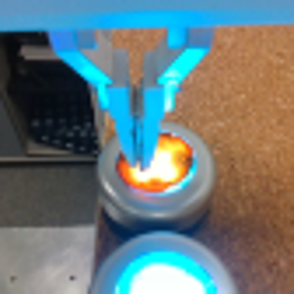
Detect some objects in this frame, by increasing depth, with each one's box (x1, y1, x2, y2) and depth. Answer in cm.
- round silver metal container: [91, 231, 238, 294]; 16.5 cm
- round silver metal container: [98, 122, 217, 231]; 18.8 cm

